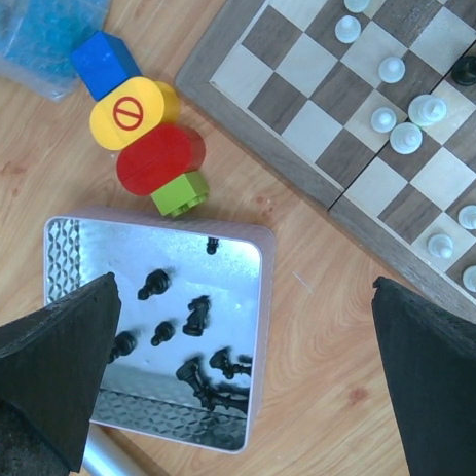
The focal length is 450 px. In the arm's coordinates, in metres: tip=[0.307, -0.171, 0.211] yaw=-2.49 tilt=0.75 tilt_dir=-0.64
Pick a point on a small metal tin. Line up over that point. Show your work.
Small metal tin: at (75, 252)
Going straight down, the gripper lands at: (311, 213)
Error right in the picture ~ -0.200 m
Error up in the picture ~ -0.041 m
Picture right, in the arm's axes = (cos(yaw), sin(yaw)) = (cos(-2.49), sin(-2.49)) = (-0.795, -0.606)
Picture up, in the arm's axes = (-sin(yaw), cos(yaw)) = (0.606, -0.795)
Move = error right * picture right + error up * picture up = -0.200 * (-0.795, -0.606) + (-0.041) * (0.606, -0.795) = (0.134, 0.154) m
New position = tip + move = (0.307, -0.171) + (0.134, 0.154) = (0.441, -0.017) m
Length of the move = sqrt(0.134**2 + 0.154**2) = 0.204 m
Lined up already (within 0.02 m)? 0.204 >= 0.02, so no
